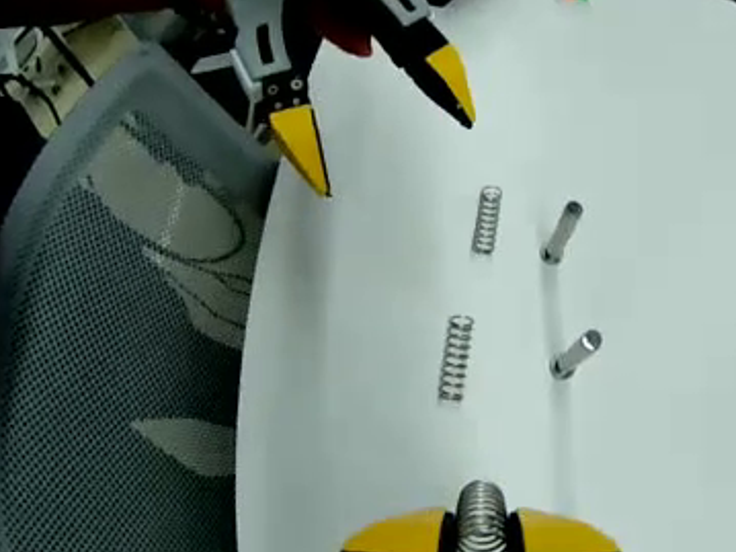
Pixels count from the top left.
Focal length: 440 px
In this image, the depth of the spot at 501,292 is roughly 27.7 cm.
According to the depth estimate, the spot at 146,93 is 25.5 cm from the camera.
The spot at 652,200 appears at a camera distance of 29.4 cm.
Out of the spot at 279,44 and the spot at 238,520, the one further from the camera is the spot at 238,520.
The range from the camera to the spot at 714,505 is 18.5 cm.
